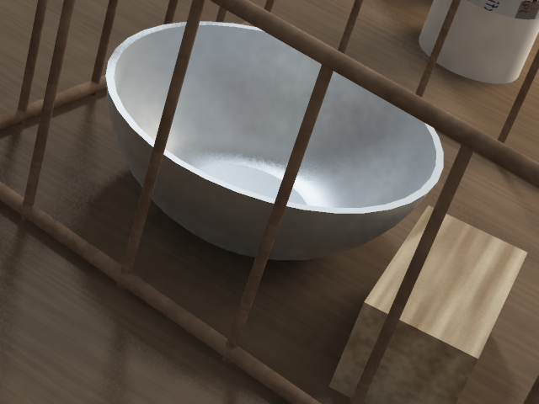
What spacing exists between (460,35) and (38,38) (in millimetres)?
260

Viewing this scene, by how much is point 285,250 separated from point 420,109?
0.111 m

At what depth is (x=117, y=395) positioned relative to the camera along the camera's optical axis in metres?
0.373

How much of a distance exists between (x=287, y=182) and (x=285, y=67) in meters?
0.159

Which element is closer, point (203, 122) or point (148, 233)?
point (148, 233)

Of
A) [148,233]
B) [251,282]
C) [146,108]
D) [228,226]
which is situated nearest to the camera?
[251,282]

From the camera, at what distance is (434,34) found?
25.50 inches

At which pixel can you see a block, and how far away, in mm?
(432, 316), 387 mm

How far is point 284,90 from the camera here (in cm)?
51.1

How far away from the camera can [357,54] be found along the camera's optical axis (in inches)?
24.78

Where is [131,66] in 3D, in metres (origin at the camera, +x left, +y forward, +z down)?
(0.054, 0.467, -0.053)

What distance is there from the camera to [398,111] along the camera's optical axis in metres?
0.490

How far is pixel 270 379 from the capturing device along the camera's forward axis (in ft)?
1.280

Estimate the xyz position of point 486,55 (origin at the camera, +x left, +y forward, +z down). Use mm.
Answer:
(-116, 636, -79)

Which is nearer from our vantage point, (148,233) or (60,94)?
(148,233)

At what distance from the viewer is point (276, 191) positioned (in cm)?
48.8

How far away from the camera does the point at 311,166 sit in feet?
1.650

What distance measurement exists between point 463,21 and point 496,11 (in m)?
0.019
